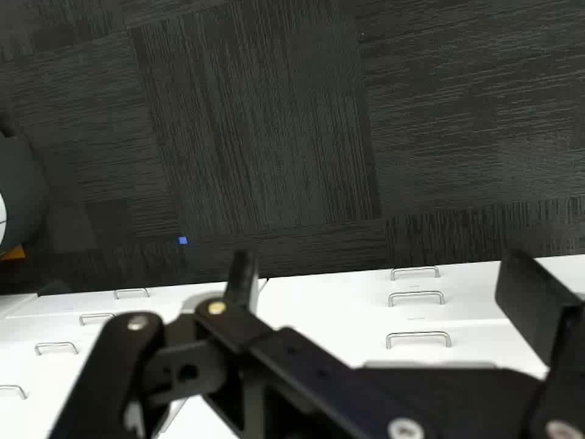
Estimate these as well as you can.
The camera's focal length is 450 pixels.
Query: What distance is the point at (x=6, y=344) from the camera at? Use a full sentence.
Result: The point at (x=6, y=344) is at a depth of 118.1 cm.
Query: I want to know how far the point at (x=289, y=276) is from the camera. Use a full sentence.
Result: The point at (x=289, y=276) is at a depth of 138.3 cm.
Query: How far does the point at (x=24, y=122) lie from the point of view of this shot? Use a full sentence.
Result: The range from the camera to the point at (x=24, y=122) is 147.0 cm.
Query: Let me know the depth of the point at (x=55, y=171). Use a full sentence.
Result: The range from the camera to the point at (x=55, y=171) is 149.3 cm.
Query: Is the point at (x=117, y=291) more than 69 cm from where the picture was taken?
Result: Yep
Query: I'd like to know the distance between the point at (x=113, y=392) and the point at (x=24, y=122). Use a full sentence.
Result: Between the point at (x=113, y=392) and the point at (x=24, y=122), the distance is 165.9 cm.
